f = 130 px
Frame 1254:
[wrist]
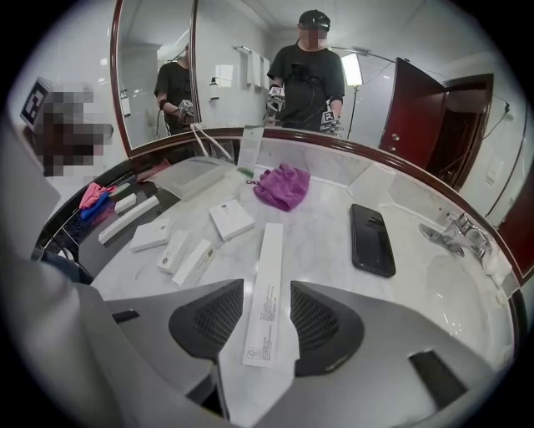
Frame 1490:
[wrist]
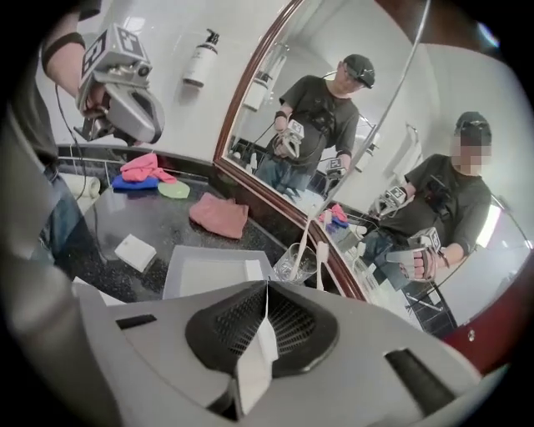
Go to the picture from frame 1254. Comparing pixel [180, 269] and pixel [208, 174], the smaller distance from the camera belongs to pixel [180, 269].
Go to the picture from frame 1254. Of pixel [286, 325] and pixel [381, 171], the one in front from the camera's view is pixel [286, 325].
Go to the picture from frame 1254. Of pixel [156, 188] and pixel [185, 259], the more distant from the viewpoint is pixel [156, 188].
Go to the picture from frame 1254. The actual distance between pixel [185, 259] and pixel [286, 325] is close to 0.169 meters.
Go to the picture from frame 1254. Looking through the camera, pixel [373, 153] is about 0.261 meters away.
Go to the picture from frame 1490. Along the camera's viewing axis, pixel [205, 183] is 0.461 meters out.
